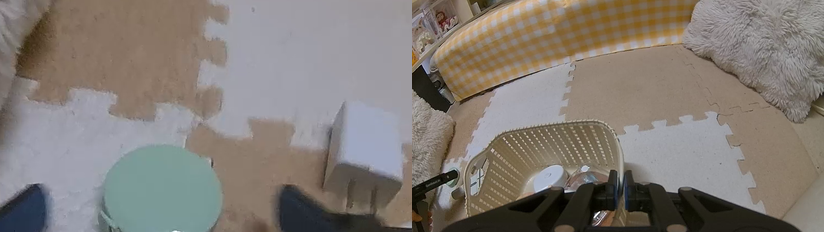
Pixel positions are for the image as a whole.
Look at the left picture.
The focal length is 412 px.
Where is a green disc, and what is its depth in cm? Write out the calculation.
Position in the image: (161, 201)
Opposite edges: (105, 177), (215, 224)
Size in the image = sqrt((215 - 105)**2 + (224 - 177)**2) = 120 px
Real size ~ 4.9 cm
Distance = focal length * real size / size in the image = 412 * 4.9 / 120 = 16.8 cm
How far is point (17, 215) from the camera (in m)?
0.112
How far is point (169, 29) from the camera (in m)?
0.273
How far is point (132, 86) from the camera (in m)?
0.230
